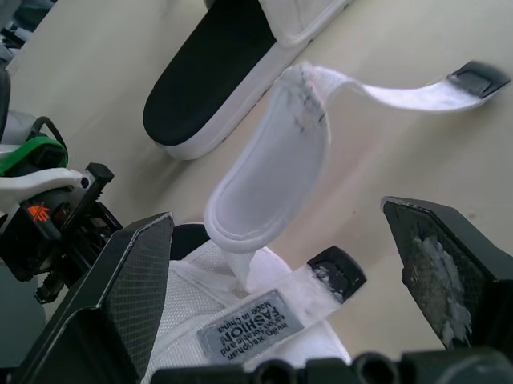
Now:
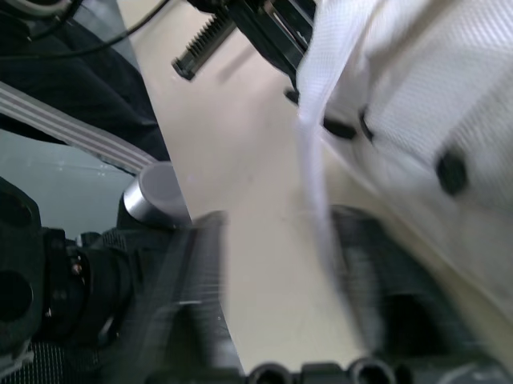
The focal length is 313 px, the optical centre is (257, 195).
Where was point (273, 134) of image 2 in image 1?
hidden
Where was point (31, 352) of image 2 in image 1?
out of view
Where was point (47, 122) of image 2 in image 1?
out of view
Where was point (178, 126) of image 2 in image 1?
hidden
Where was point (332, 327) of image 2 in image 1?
out of view
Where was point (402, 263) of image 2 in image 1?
on the gripper
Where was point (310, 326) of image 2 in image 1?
out of view
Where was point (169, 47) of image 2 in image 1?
hidden
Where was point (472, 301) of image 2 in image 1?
out of view
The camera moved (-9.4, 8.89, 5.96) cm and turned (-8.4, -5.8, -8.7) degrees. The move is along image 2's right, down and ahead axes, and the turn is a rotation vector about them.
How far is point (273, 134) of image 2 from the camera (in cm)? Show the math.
Same point in image 1: hidden, so can't triangulate
Estimated depth ~ 18.3 cm
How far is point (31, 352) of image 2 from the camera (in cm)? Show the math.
Same point in image 1: out of view, so can't triangulate
Estimated depth ~ 19.9 cm
